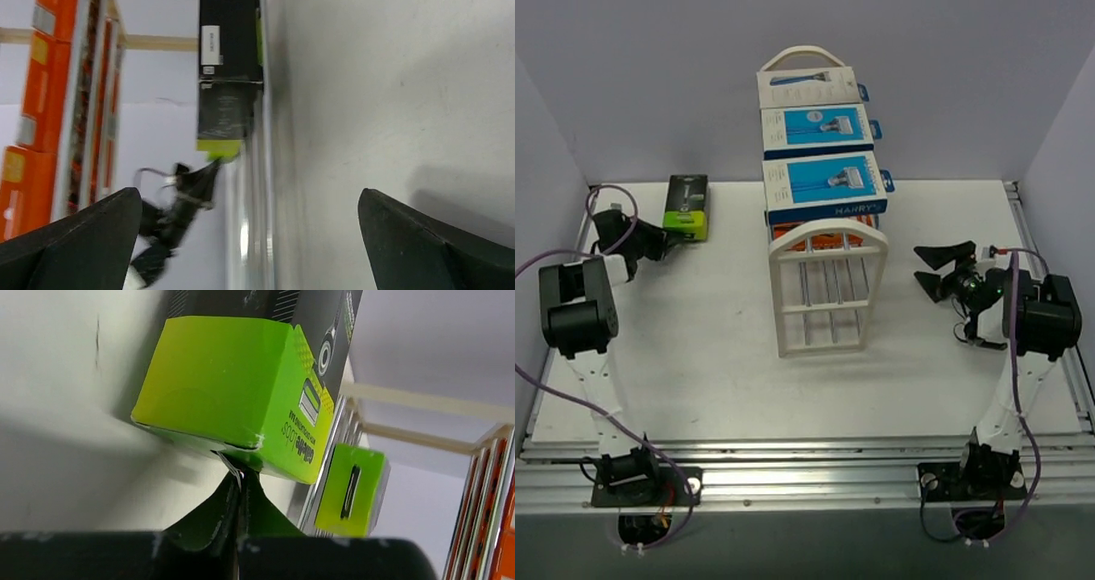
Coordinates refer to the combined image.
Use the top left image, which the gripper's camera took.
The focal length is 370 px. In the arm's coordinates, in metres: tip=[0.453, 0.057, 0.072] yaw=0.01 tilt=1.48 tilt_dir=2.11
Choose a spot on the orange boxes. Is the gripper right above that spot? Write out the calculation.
Orange boxes: pixel (44, 80)
Spot straight below the gripper: (391, 191)
Gap right in the image ≈ -0.161 m
Gap up in the image ≈ 0.094 m
Image right, in the arm's axes = (cos(yaw), sin(yaw)) = (cos(0.01), sin(0.01)) = (1.000, 0.010)
Image up, in the arm's axes = (-sin(yaw), cos(yaw)) = (-0.010, 1.000)
Move = gap right × image right + gap up × image up = -0.161 × (1.000, 0.010) + 0.094 × (-0.010, 1.000) = (-0.162, 0.092) m
Target = tip + move = (0.453, 0.057) + (-0.162, 0.092) = (0.291, 0.149) m
Distance to move = √((-0.162)² + 0.092²) = 0.186 m
Lined up (within 0.02 m)? 0.186 ≥ 0.02, so no
